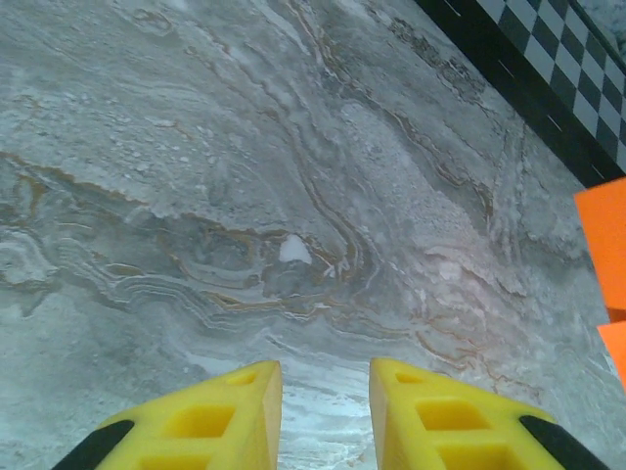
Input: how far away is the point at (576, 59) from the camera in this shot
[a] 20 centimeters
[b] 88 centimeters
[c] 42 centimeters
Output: c
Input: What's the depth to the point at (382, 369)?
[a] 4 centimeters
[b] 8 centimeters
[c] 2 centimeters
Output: b
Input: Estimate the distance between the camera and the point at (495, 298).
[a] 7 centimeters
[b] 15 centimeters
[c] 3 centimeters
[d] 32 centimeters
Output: d
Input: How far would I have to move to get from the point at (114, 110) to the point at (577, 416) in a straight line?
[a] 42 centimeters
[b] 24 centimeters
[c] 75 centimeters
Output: a
